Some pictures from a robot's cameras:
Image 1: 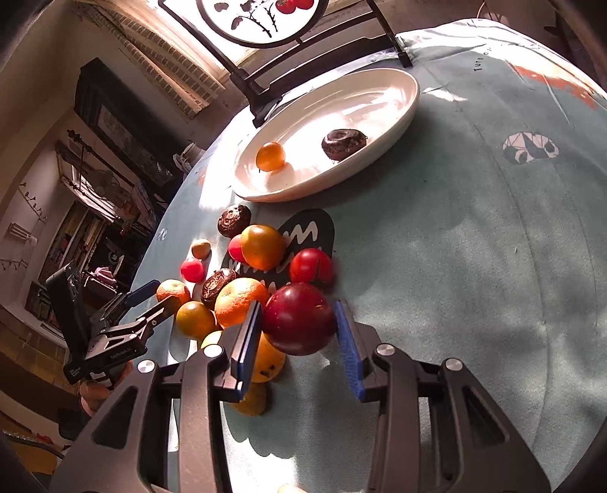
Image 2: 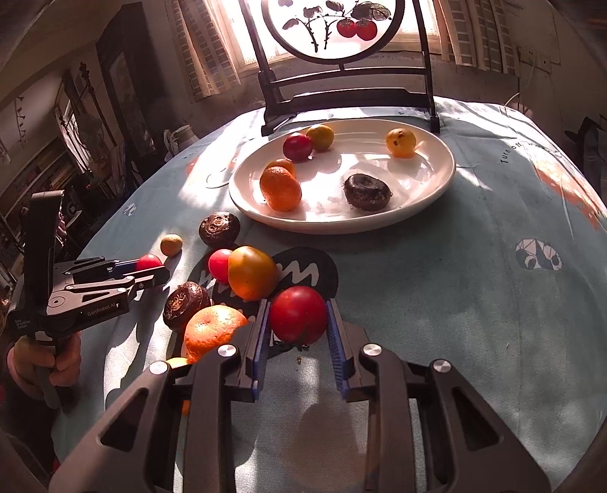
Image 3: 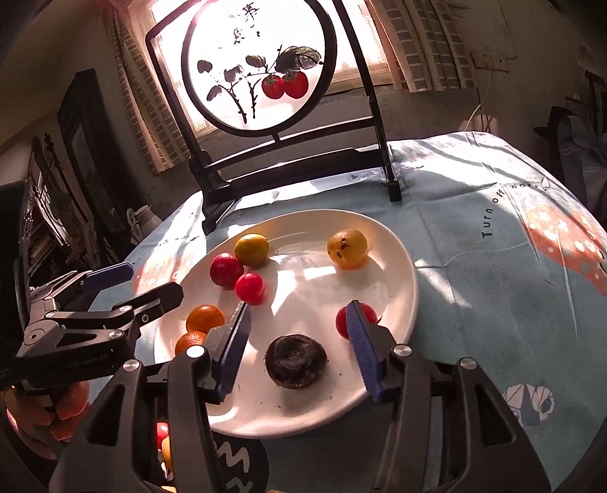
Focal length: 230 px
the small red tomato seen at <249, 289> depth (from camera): 9 inches
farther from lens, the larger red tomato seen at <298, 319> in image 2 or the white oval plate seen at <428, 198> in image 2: the white oval plate
